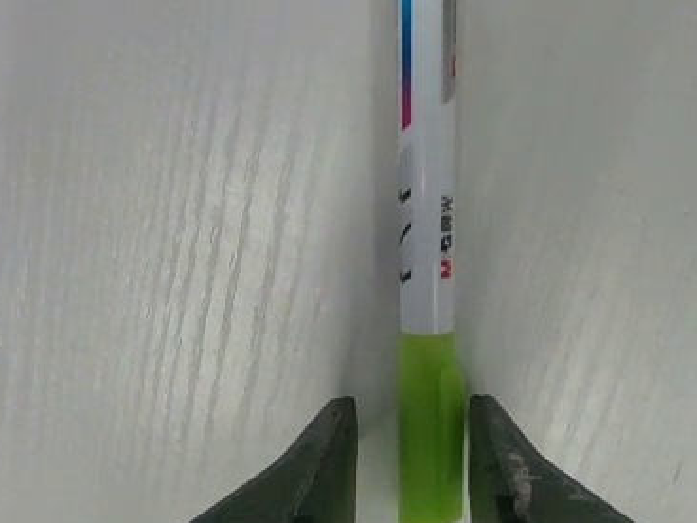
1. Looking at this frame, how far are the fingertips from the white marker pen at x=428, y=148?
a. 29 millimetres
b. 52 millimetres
b. 52 millimetres
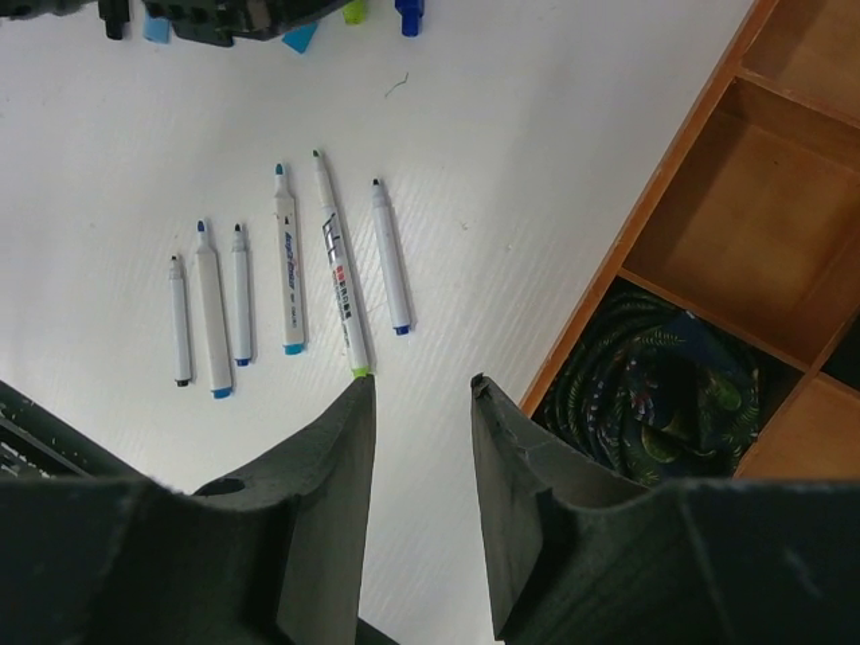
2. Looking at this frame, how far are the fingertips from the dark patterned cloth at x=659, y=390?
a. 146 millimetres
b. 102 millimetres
b. 102 millimetres
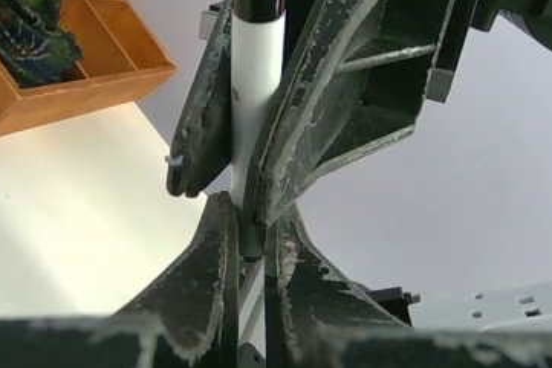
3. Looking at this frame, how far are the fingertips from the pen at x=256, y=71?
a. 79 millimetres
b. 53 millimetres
b. 53 millimetres
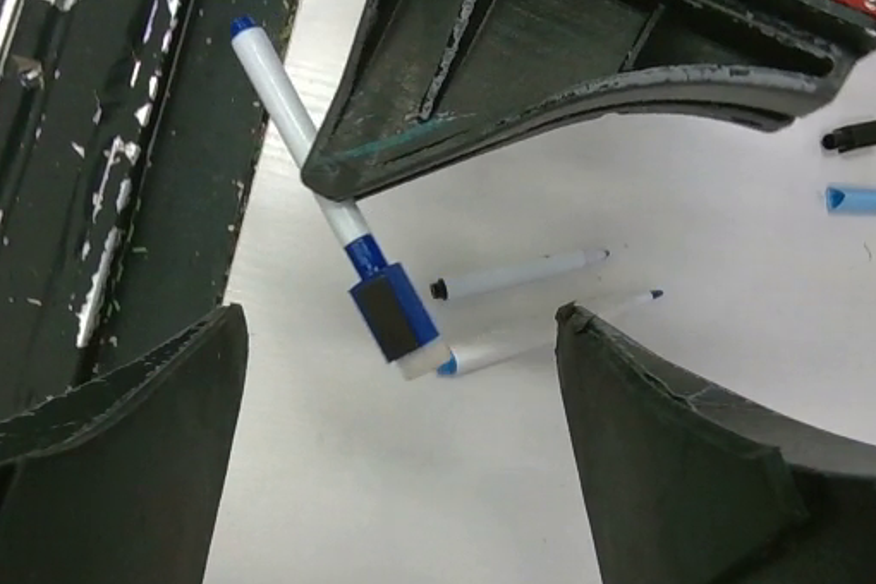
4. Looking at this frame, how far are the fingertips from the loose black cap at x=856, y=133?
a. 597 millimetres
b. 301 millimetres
b. 301 millimetres
